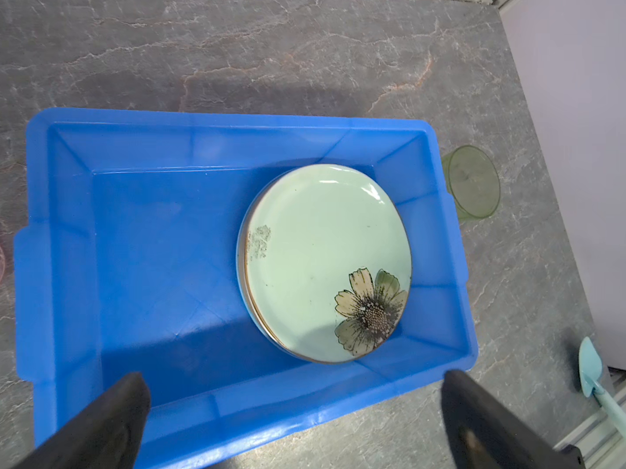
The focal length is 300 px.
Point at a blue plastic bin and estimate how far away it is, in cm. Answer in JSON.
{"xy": [143, 183], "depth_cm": 30.3}
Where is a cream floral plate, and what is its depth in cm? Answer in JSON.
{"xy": [322, 252], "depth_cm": 33.0}
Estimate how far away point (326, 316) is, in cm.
31.8
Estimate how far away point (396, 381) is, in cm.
26.3
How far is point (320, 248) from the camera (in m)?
0.33
